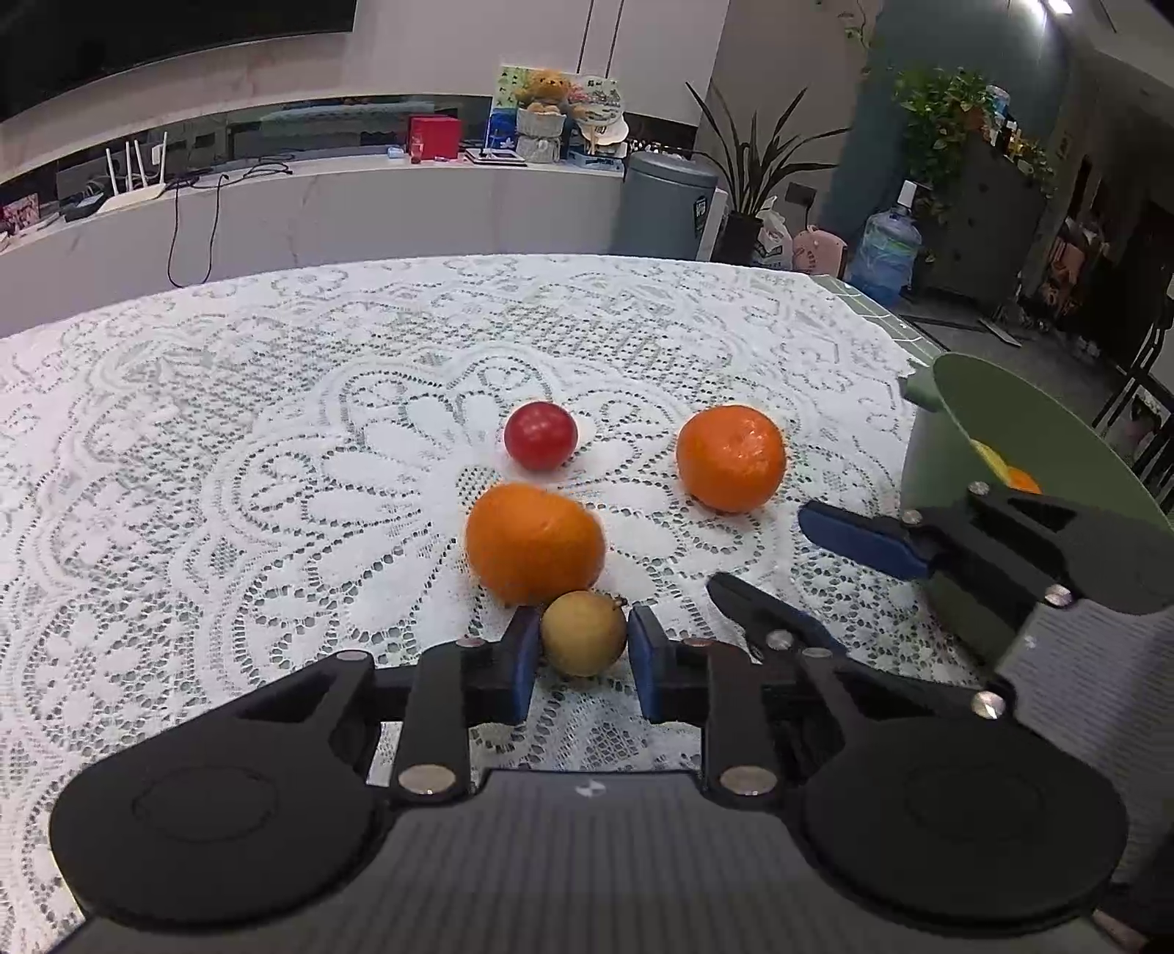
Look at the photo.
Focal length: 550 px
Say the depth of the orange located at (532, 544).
16.1 cm

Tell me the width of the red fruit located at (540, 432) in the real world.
3.0 cm

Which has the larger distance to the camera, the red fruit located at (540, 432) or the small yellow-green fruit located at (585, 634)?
the red fruit

